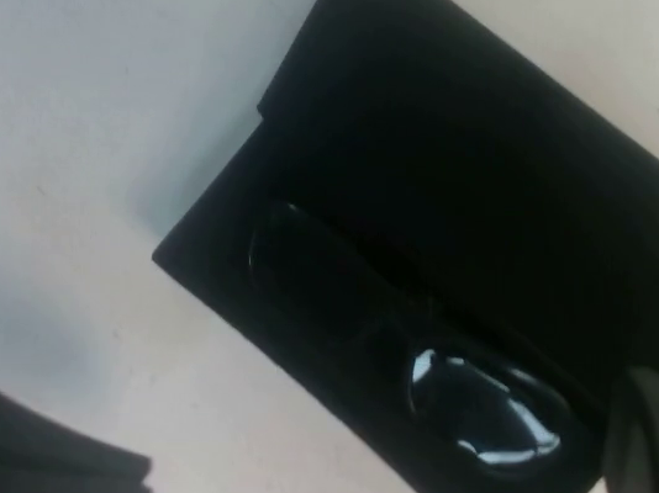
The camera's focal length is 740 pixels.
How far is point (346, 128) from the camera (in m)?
0.245
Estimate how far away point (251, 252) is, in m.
0.258
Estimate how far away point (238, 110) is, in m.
0.301
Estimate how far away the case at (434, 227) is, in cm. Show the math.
True size ≈ 14.9 cm
Endpoints: (272, 81), (610, 387)
Size in pixels = sqrt((610 - 272)^2 + (387 - 81)^2) = 456 px
Distance = focal length * true size / size in pixels = 740 * 14.9 / 456 = 24.2 cm
